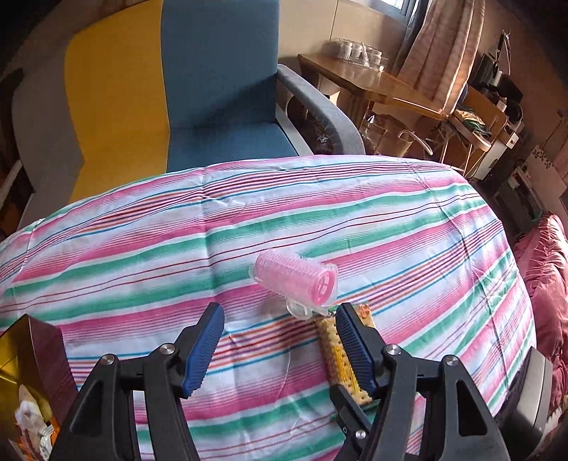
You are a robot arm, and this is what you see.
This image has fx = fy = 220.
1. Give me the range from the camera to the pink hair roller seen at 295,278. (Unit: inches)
5.7 inches from the camera.
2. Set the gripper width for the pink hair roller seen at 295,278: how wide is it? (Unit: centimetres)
That'd be about 6.7 centimetres.
